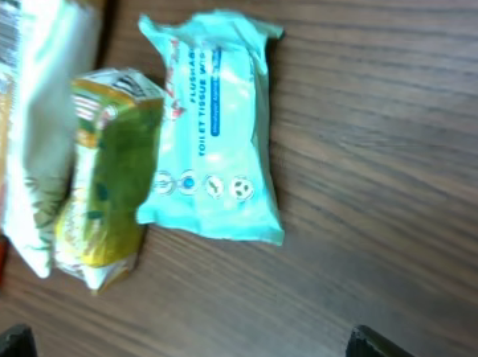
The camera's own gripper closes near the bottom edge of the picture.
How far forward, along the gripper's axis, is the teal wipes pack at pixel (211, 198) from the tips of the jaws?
~0.141 m

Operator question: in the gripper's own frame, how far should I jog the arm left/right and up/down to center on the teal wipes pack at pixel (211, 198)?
0.012 m to the right; 0.030 m down

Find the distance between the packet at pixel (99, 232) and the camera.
~0.256 m

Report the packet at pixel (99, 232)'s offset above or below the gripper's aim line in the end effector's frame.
0.057 m down

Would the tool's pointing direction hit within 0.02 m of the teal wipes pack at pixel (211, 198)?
no

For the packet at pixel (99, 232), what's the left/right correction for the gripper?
0.053 m to the left

